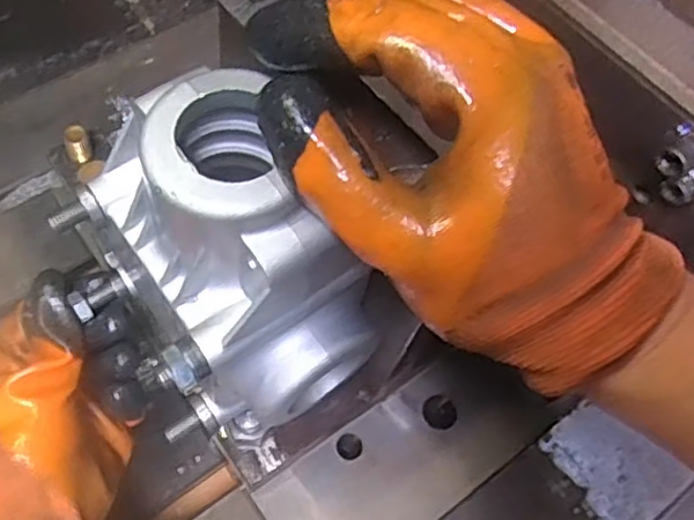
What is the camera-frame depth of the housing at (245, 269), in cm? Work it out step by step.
Opposite edges: (147, 94), (312, 405)
Physical span across the view ≈ 13.6 cm
Apparent span = √((312 − 147)² + (405 − 94)²) = 352 px
Focal length ≈ 700 px
Distance from the camera = focal length × physical span / apparent span = 700 × 13.6 / 352 = 27.0 cm
